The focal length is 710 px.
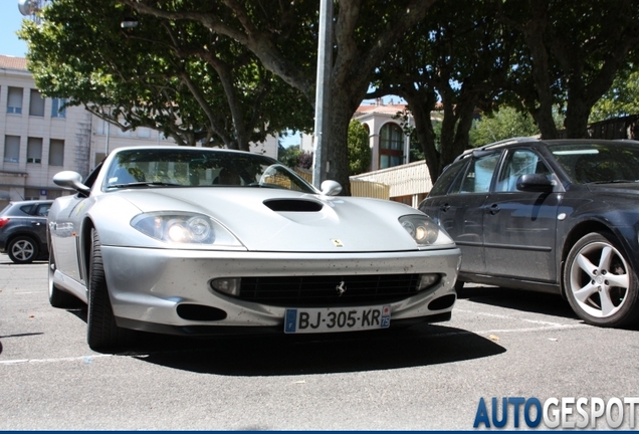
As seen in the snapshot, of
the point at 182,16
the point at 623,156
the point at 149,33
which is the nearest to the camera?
the point at 623,156

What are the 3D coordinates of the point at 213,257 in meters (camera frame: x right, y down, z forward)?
(-0.54, 0.21, 3.62)

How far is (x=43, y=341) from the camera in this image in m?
4.73

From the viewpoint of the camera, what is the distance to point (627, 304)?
197 inches

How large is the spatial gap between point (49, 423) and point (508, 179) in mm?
4862

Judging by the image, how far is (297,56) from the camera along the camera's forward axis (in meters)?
22.2

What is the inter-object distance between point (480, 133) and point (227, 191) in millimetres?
57775

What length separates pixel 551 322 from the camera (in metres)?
5.61

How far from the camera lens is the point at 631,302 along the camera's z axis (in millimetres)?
4984

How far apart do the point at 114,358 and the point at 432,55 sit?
17985 mm

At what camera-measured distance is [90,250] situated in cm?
442

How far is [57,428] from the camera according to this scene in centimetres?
281

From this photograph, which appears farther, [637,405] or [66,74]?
[66,74]

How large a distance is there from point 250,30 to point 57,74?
1991cm

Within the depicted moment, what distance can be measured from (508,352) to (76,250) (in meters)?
2.95

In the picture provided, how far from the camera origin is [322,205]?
4.48m

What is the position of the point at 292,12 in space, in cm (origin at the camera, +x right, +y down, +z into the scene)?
(-72, -553, 1917)

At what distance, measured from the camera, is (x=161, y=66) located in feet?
86.5

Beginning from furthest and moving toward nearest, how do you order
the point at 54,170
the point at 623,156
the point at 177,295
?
the point at 54,170 > the point at 623,156 > the point at 177,295

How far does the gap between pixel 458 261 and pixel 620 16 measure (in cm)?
1389

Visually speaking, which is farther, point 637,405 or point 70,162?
point 70,162

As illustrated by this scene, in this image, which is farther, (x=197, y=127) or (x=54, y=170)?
(x=54, y=170)

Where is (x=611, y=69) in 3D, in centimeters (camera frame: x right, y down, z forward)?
(652, -329, 1583)
